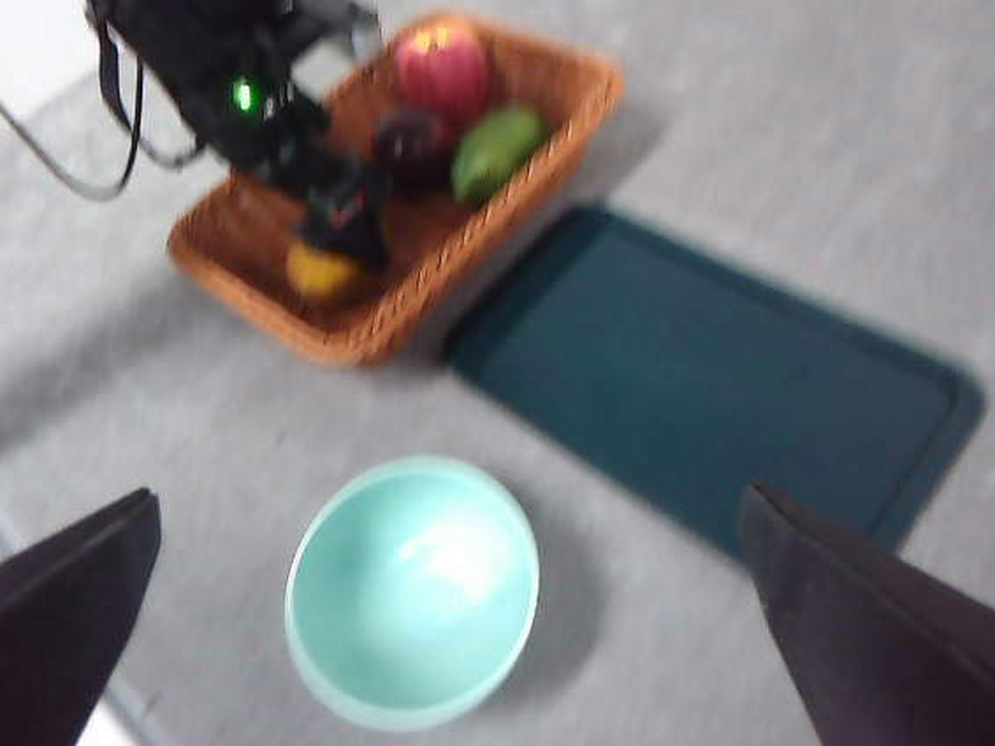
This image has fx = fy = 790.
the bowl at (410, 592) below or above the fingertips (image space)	Below.
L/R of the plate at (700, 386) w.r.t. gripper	Right.
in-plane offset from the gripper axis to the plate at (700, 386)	14.2 cm to the right / 12.6 cm down.
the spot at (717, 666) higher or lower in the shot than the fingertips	Lower.
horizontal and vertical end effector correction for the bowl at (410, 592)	2.1 cm to the left / 21.5 cm down.
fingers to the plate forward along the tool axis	30.3 cm.
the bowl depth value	42.2 cm.
